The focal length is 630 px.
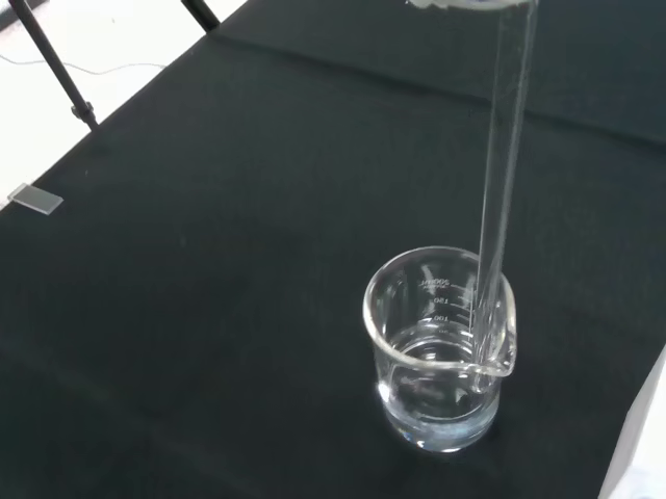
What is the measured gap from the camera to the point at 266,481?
1.125ft

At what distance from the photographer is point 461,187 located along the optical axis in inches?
18.44

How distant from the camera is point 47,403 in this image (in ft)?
1.279

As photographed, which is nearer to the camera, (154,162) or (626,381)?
(626,381)

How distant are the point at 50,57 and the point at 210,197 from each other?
75.0 centimetres

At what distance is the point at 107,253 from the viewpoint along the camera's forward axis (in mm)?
466

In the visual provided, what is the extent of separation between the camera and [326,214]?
1.529 ft

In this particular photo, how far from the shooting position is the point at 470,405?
0.314 metres

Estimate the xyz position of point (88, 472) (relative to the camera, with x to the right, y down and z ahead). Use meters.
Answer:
(-0.138, 0.124, 0.358)

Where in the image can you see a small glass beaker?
(439, 352)

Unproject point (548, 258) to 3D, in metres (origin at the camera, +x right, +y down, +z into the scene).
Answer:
(0.139, 0.005, 0.417)

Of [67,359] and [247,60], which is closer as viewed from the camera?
[67,359]

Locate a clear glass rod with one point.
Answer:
(501, 178)

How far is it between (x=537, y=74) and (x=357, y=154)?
0.574 feet

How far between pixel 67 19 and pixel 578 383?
7.539 ft

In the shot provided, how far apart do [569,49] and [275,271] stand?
337 mm

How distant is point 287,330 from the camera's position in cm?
40.4

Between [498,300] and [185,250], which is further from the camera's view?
[185,250]

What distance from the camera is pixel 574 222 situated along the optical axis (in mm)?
433
